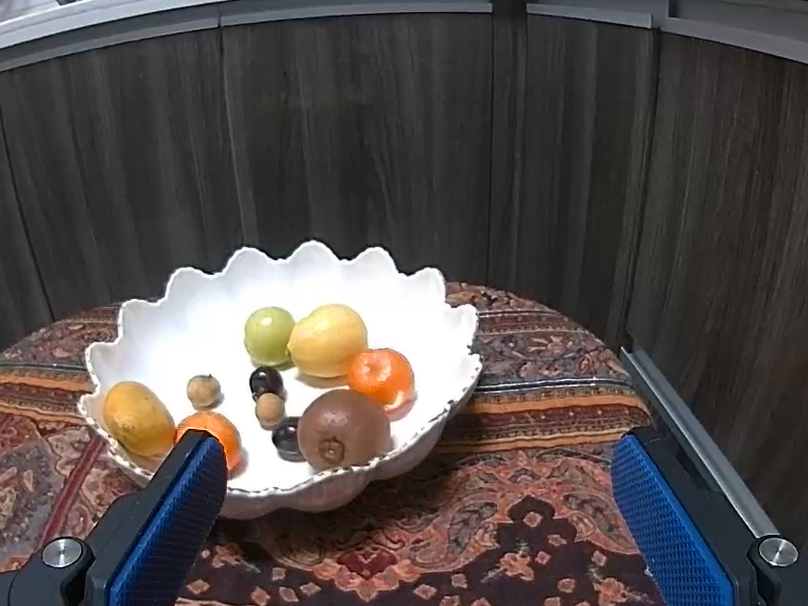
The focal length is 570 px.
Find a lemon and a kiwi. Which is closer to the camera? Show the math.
Lemon: at (326, 339), depth ≈ 41.5 cm
Kiwi: at (344, 427), depth ≈ 32.4 cm
Depths: 32.4 < 41.5
Answer: kiwi
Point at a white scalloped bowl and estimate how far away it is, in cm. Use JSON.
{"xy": [188, 298], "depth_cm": 46.6}
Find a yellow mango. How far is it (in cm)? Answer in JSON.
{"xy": [139, 418], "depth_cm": 31.1}
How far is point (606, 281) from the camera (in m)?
0.617
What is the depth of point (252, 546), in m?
0.304
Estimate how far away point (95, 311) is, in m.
0.540
